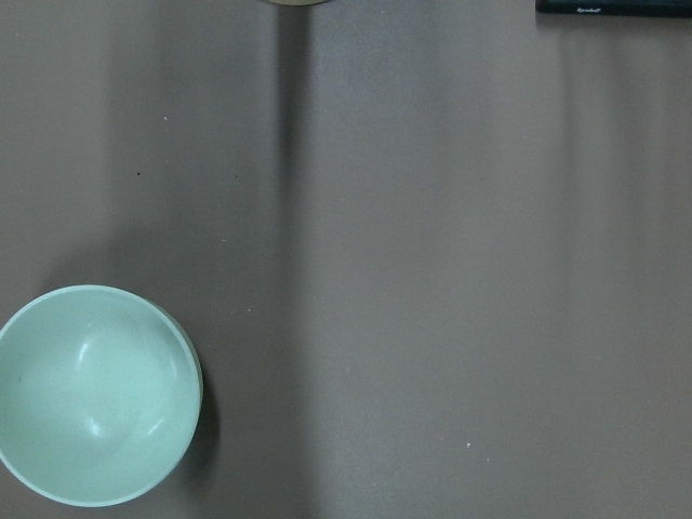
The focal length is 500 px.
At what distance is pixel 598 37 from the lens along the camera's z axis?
0.35 m

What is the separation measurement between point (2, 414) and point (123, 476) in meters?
0.09

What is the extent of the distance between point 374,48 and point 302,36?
5.2 cm

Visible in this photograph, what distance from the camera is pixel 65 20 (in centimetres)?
35.7

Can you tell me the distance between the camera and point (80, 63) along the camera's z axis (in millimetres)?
357

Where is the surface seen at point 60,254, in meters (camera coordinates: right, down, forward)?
(-0.207, -0.002, 0.359)

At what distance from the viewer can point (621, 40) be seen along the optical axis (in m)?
0.35

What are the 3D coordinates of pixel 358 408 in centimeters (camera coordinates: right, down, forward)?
(0.8, 10.7, 35.6)

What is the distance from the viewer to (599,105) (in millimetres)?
351

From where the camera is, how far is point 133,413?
1.163 feet

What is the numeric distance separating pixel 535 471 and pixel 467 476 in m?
0.05

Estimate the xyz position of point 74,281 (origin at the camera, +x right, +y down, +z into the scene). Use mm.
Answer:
(-197, 17, 360)

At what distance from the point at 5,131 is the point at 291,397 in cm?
28.0

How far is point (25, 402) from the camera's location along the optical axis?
328 millimetres

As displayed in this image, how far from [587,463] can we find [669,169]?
0.22 m

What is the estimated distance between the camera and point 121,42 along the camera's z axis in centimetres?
35.6

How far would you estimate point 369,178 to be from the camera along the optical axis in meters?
0.35

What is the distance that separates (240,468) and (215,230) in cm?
17.1
